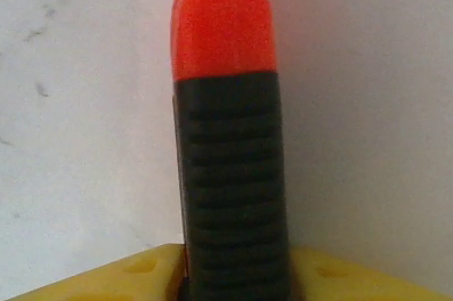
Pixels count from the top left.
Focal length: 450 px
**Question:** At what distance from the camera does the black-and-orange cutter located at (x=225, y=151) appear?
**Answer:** Approximately 63 mm.

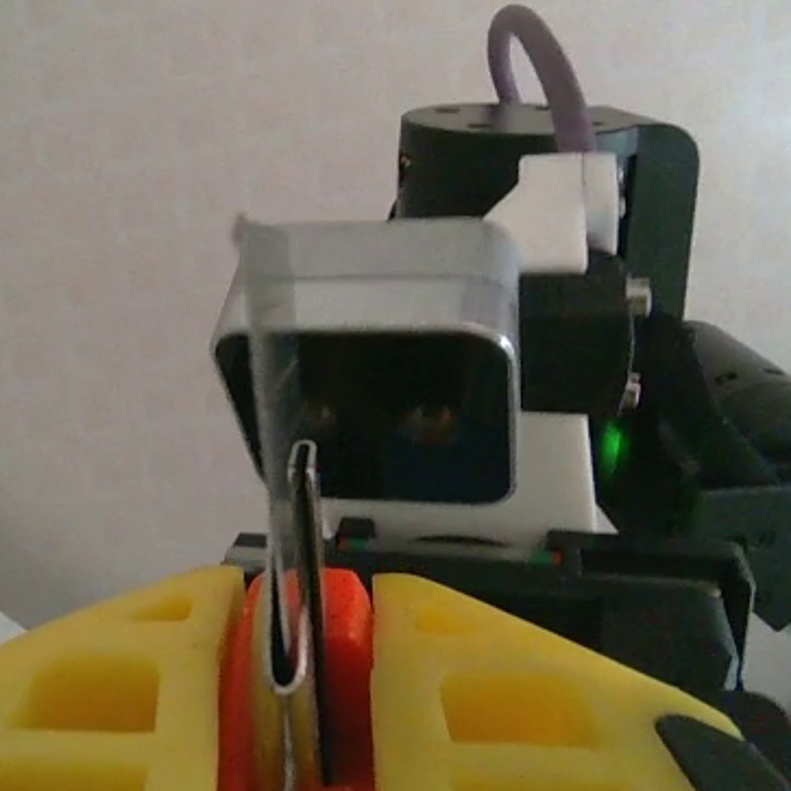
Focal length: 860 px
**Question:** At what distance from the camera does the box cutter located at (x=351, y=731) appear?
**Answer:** Approximately 71 mm.

